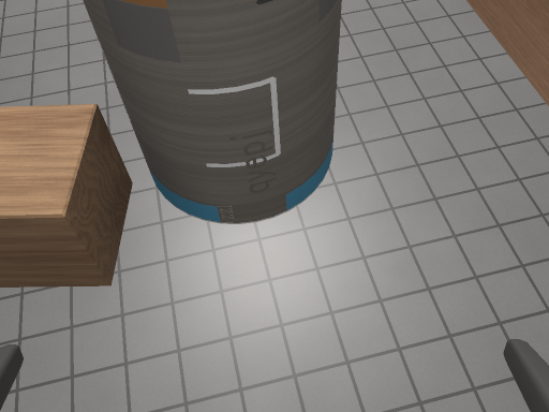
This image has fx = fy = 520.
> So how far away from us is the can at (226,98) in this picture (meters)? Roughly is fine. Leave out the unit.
0.14
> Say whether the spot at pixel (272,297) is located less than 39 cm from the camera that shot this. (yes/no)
yes
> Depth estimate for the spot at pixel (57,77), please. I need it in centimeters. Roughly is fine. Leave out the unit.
25
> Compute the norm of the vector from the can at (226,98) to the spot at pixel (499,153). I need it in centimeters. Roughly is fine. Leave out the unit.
12
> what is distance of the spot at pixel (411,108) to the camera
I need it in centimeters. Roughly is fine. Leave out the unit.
22
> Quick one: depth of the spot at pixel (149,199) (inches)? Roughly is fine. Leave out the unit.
8
